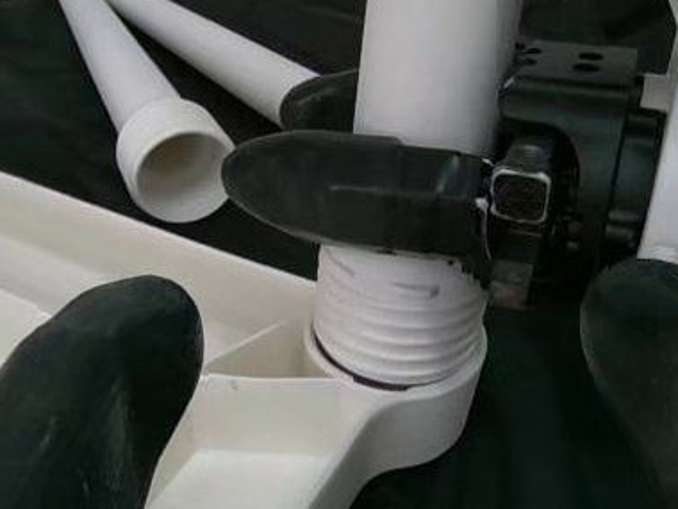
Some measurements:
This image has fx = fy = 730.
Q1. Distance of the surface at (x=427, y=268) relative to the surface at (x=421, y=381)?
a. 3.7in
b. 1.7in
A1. b. 1.7in

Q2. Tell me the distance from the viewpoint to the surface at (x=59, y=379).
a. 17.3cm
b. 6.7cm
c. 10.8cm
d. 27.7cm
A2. b. 6.7cm

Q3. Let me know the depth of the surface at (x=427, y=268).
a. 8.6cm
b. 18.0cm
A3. b. 18.0cm

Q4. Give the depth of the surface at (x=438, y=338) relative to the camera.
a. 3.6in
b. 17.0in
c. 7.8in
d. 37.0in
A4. c. 7.8in

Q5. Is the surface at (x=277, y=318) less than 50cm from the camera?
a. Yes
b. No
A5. a. Yes

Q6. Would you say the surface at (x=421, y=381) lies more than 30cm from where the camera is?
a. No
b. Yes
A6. a. No

